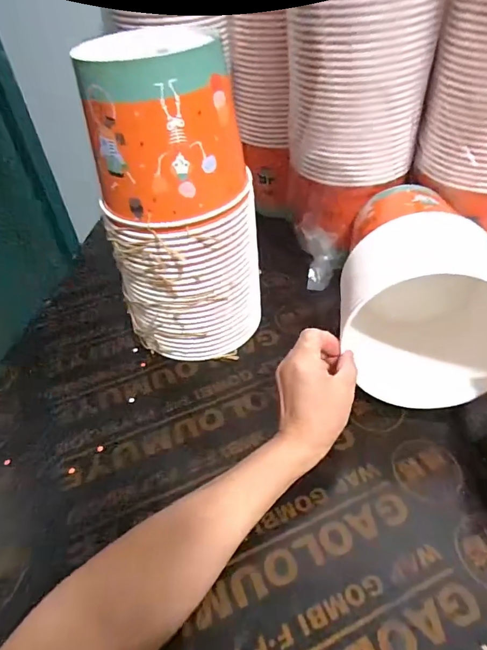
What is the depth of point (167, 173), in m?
0.40
